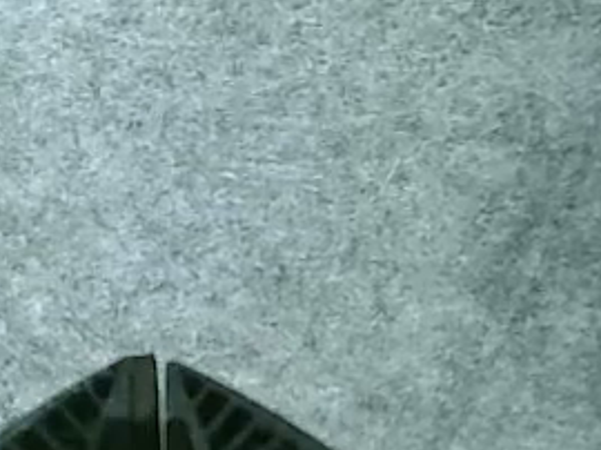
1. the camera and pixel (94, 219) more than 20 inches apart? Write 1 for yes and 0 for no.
0
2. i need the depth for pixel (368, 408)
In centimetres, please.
22.4 centimetres
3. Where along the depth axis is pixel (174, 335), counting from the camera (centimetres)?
23.7 centimetres
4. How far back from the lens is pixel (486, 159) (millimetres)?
218 millimetres
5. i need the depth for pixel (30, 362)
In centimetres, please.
24.7 centimetres
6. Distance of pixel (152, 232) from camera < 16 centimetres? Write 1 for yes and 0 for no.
0
